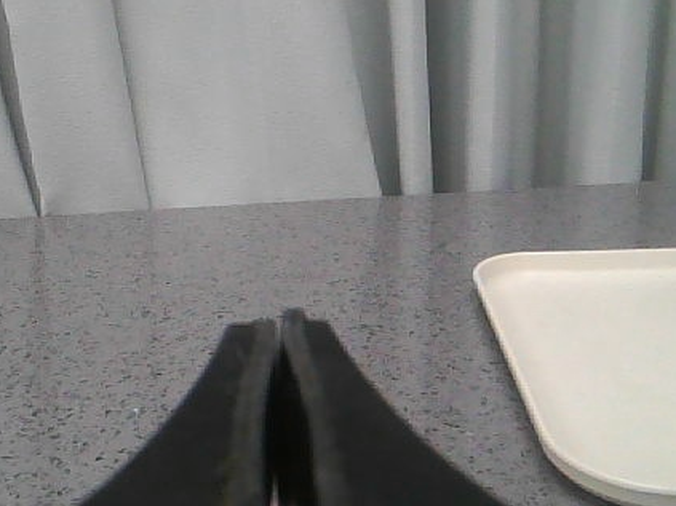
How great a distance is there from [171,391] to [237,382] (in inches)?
10.43

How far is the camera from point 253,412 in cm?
9.1

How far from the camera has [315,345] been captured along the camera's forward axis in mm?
110

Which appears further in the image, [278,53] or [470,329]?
[278,53]

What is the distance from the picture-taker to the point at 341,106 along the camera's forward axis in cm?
62.0

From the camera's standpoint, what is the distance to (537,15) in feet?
2.126

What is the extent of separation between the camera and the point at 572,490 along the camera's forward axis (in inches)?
11.17

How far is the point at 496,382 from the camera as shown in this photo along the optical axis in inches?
13.99

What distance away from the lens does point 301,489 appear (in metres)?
0.092

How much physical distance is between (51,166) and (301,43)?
0.219 meters

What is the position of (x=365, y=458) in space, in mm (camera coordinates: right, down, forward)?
(3, 20, 80)

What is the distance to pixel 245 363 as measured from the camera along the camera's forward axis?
10.5 centimetres

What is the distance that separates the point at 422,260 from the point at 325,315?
0.100m

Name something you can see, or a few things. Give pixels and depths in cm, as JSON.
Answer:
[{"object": "plate", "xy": [635, 355], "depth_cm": 37.3}]

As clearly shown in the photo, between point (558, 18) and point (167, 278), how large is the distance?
0.389 metres

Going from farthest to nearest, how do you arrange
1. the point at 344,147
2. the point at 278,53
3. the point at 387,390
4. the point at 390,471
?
the point at 344,147, the point at 278,53, the point at 387,390, the point at 390,471

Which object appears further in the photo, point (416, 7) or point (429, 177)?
point (429, 177)

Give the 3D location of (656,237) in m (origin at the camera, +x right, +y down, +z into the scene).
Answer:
(0.205, -0.011, 0.529)
